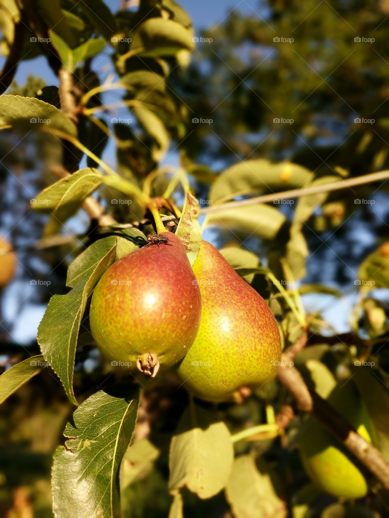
how long the ripe pear at (229, 334) is?
[1] 0.08 metres
[2] 0.04 metres
Answer: 1
what is distance of the ripe pear at (229, 334) to the camera
[1] 0.10 metres
[2] 0.51 metres
[3] 0.17 metres
[4] 0.29 metres
Answer: 4
